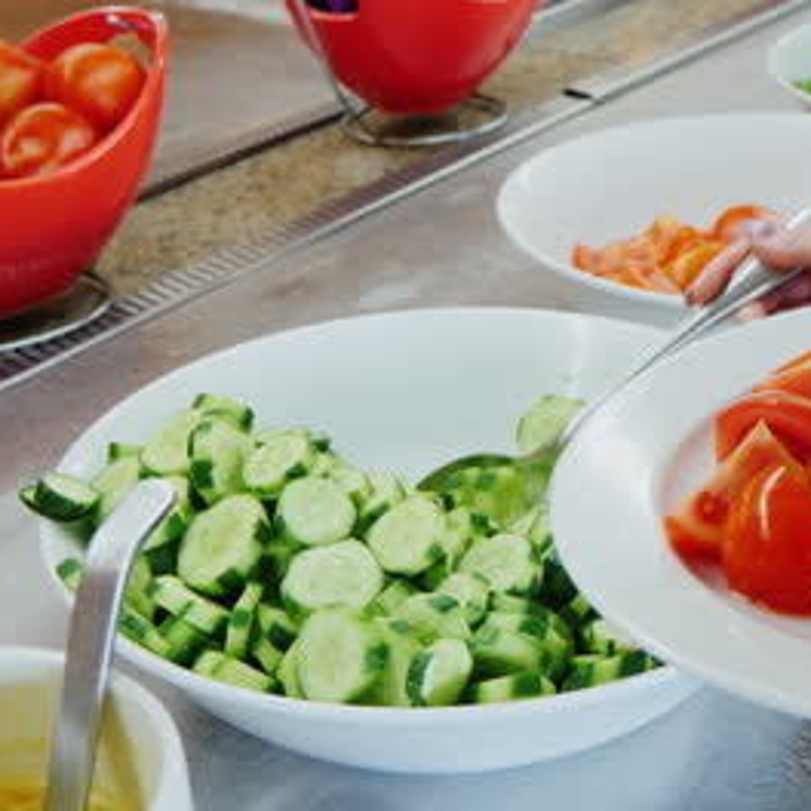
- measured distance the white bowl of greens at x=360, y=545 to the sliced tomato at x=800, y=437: 17.5 cm
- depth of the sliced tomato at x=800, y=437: 84.1 cm
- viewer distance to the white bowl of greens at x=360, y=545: 89.4 cm
